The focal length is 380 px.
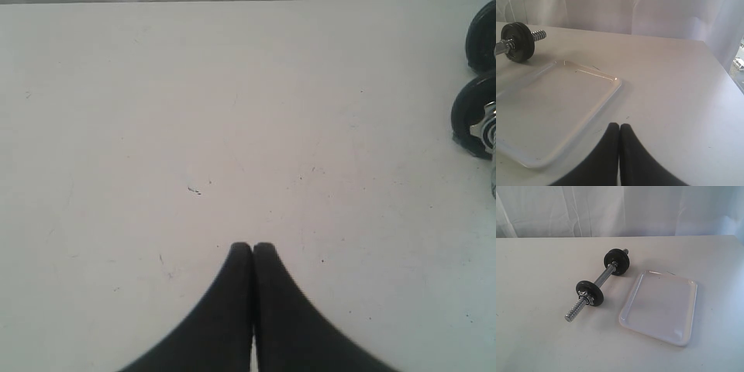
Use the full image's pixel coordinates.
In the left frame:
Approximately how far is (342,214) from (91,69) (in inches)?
14.06

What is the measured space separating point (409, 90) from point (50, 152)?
14.95 inches

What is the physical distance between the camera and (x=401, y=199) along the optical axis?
1.020ft

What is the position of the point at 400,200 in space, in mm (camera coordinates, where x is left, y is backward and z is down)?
(-124, -309, 25)

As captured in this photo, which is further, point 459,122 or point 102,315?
point 459,122

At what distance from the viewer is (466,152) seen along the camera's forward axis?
355 mm

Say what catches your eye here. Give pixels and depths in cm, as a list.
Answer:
- disc (475, 117): 32.5 cm

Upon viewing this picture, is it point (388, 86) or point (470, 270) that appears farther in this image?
point (388, 86)

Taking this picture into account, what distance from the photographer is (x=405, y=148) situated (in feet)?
1.175

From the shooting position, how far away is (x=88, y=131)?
1.251ft

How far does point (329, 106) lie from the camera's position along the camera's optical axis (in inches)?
16.21

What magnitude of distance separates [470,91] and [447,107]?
91 millimetres

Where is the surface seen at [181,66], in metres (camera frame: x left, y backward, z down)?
(0.083, -0.481, -0.128)

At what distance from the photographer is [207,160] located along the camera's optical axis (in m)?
0.347

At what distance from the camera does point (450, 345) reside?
0.223m

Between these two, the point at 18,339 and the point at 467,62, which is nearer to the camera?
the point at 18,339

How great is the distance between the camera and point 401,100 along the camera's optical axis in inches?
16.53

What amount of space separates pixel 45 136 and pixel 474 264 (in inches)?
15.05
